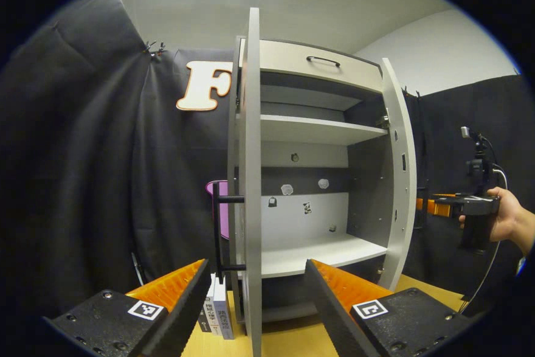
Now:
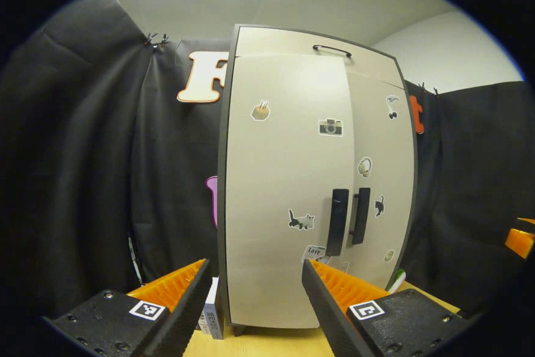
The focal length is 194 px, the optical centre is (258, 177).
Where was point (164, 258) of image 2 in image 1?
[165, 263]
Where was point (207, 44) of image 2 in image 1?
[204, 54]
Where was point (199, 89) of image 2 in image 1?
[197, 98]
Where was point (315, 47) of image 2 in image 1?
[308, 58]
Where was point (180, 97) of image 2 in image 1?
[179, 105]
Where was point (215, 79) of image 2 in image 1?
[212, 88]
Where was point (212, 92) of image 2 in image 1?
[210, 101]
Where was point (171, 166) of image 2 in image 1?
[171, 172]
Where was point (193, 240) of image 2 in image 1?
[193, 245]
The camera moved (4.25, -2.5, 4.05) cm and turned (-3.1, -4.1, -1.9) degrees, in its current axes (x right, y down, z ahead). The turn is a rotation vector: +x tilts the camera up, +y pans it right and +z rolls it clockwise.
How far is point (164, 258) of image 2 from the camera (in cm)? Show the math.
Match in image 1: (165, 263)
Lens distortion: too large to triangulate
Estimated depth: about 66.4 cm
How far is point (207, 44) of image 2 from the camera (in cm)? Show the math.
Match in image 1: (204, 54)
Lens distortion: too large to triangulate
Estimated depth: about 65.9 cm
